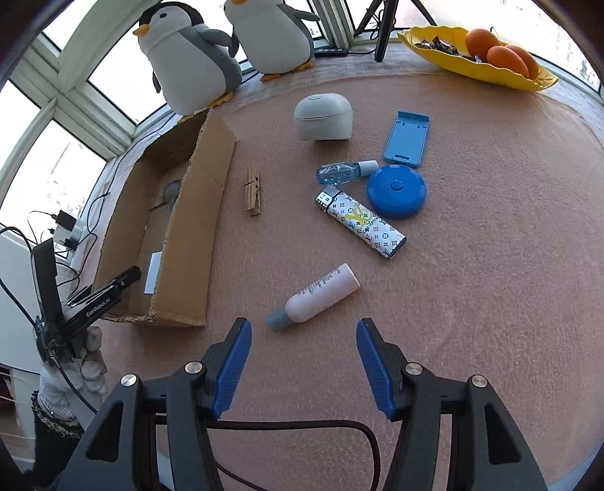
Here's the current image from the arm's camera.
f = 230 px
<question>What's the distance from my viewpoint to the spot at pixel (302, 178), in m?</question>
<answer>~0.220 meters</answer>
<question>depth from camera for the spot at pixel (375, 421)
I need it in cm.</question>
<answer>~13.1 centimeters</answer>
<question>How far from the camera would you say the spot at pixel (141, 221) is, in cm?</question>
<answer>~28.9 centimeters</answer>
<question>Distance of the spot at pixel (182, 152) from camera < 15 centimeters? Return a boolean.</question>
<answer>false</answer>
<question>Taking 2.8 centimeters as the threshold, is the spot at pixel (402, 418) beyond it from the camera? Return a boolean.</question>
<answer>true</answer>
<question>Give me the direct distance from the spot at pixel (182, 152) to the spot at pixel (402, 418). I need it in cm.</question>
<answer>~39.4 centimeters</answer>
